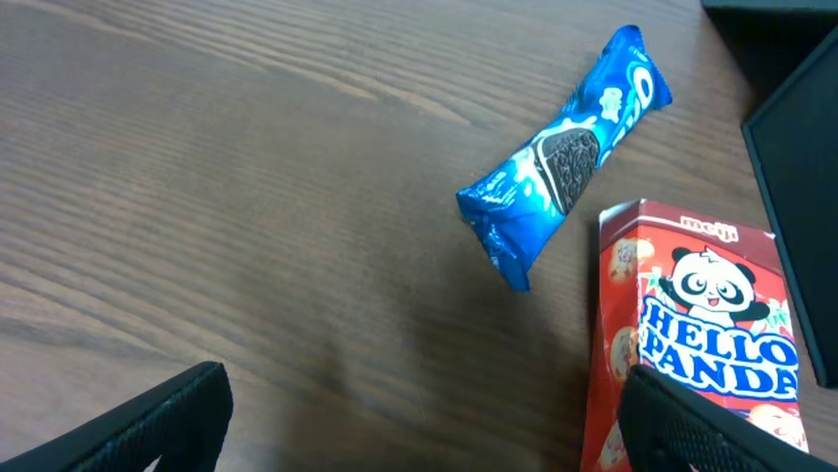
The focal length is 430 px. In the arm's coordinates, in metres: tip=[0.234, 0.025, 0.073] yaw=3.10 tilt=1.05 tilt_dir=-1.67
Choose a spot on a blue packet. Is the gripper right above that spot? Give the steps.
Blue packet: pixel (516, 203)
Spot straight below the gripper: (396, 443)
Error right in the picture ≈ 0.045 m
Error up in the picture ≈ 0.090 m
Picture right, in the arm's axes = (cos(yaw), sin(yaw)) = (cos(3.10), sin(3.10)) = (-0.999, 0.042)
Picture up, in the arm's axes = (-sin(yaw), cos(yaw)) = (-0.042, -0.999)
Move = error right * picture right + error up * picture up = 0.045 * (-0.999, 0.042) + 0.090 * (-0.042, -0.999) = (-0.049, -0.088) m
New position = tip + move = (0.234, 0.025) + (-0.049, -0.088) = (0.185, -0.063) m
Length of the move = sqrt((-0.049)^2 + (-0.088)^2) = 0.101 m
Lined up (within 0.02 m)? 0.101 >= 0.02, so no
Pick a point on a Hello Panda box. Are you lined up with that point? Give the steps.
Hello Panda box: pixel (694, 319)
Spot straight below the gripper: (396, 443)
Error right in the picture ≈ 0.107 m
Error up in the picture ≈ 0.037 m
Picture right, in the arm's axes = (cos(yaw), sin(yaw)) = (cos(3.10), sin(3.10)) = (-0.999, 0.042)
Picture up, in the arm's axes = (-sin(yaw), cos(yaw)) = (-0.042, -0.999)
Move = error right * picture right + error up * picture up = 0.107 * (-0.999, 0.042) + 0.037 * (-0.042, -0.999) = (-0.108, -0.032) m
New position = tip + move = (0.234, 0.025) + (-0.108, -0.032) = (0.126, -0.007) m
Length of the move = sqrt((-0.108)^2 + (-0.032)^2) = 0.113 m
Lined up (within 0.02 m)? 0.113 >= 0.02, so no
